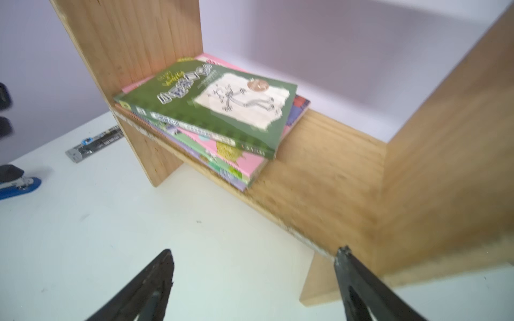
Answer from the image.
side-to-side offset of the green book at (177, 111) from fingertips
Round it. left 10cm
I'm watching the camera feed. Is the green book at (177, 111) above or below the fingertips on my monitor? above
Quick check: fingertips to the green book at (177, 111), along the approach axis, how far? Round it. roughly 16cm
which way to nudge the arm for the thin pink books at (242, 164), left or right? left
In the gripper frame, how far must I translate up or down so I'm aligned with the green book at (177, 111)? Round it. up 3cm
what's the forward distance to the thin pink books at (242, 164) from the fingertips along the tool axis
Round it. roughly 11cm
